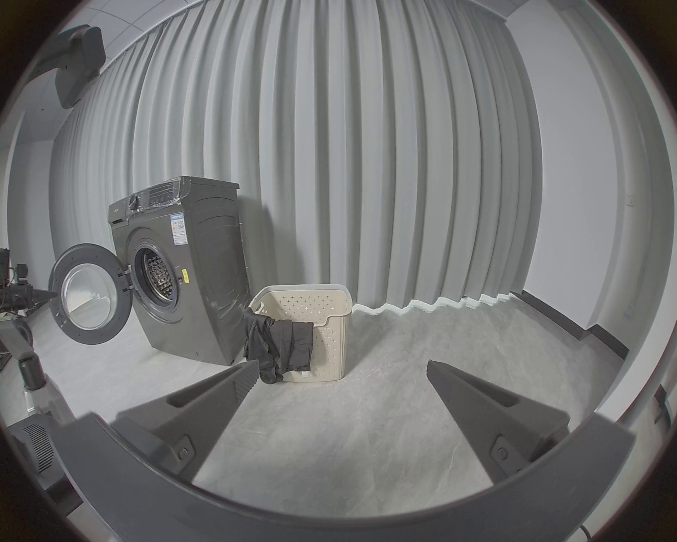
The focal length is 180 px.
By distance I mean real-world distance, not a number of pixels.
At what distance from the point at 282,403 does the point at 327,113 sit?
1.47 m

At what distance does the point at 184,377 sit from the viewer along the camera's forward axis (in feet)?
2.10

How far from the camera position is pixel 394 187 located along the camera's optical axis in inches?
40.46

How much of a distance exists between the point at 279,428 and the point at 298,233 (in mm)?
1014

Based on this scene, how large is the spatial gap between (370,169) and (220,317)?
1.10 meters

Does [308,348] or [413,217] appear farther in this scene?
[413,217]

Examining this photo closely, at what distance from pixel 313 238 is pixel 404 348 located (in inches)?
31.84

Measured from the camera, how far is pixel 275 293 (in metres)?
0.82

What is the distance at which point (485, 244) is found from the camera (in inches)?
43.95

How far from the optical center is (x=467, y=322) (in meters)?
1.06

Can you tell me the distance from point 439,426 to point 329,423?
1.306 feet

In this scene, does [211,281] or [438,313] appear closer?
[211,281]

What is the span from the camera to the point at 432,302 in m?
1.25

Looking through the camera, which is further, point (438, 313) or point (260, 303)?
point (438, 313)

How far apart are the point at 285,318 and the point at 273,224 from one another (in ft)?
1.80

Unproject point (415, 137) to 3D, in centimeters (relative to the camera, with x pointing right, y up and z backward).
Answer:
(45.1, 77.8, -88.0)

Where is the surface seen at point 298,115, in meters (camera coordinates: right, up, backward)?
(-0.241, 0.921, -0.874)

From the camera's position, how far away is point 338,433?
19.54 inches

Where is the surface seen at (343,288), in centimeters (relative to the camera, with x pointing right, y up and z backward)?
(2.2, -8.1, -81.1)

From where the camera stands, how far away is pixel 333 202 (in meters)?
1.05

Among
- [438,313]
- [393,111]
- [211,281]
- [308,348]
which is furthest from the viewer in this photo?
[438,313]

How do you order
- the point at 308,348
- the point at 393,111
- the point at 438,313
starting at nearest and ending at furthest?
1. the point at 308,348
2. the point at 393,111
3. the point at 438,313

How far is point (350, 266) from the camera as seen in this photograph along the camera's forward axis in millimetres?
1145
